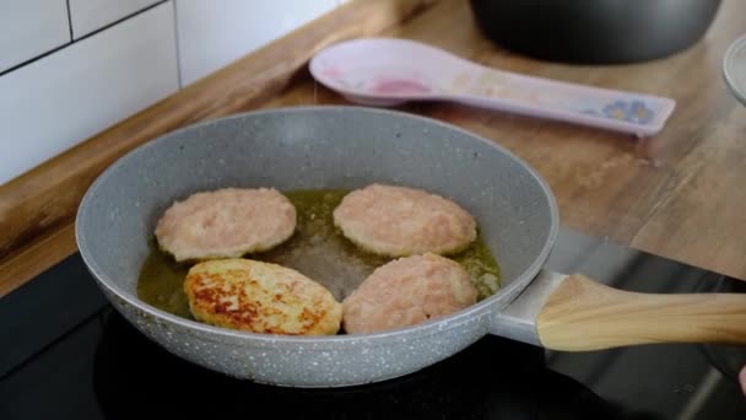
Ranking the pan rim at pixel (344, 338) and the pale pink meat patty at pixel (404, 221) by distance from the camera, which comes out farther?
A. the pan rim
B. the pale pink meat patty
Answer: B
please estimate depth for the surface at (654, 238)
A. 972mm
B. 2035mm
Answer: A
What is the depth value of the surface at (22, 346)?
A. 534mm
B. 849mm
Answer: B
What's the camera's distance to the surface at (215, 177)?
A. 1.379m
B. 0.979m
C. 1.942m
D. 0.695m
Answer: B
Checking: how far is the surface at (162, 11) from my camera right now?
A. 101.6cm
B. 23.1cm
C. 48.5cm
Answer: A
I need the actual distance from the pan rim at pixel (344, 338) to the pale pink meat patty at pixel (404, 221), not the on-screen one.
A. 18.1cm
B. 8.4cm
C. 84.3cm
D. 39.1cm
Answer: A
